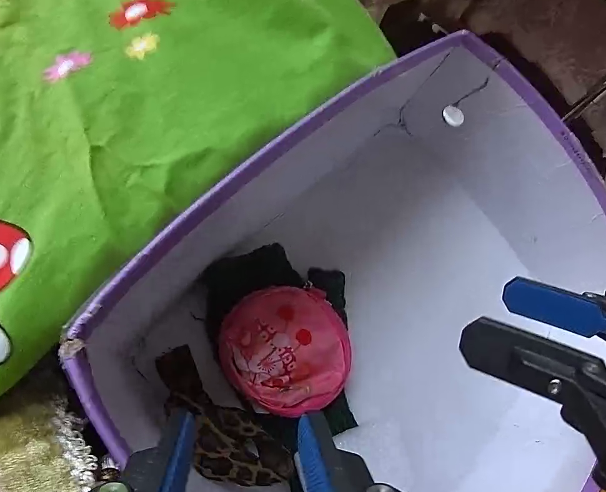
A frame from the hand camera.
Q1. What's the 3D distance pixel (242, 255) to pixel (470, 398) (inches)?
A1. 7.8

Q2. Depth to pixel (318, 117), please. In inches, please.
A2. 6.1

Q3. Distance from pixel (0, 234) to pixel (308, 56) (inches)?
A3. 6.1

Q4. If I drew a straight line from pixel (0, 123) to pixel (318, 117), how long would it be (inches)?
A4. 5.3

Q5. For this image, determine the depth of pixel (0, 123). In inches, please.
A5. 4.8

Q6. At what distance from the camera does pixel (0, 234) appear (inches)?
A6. 4.2

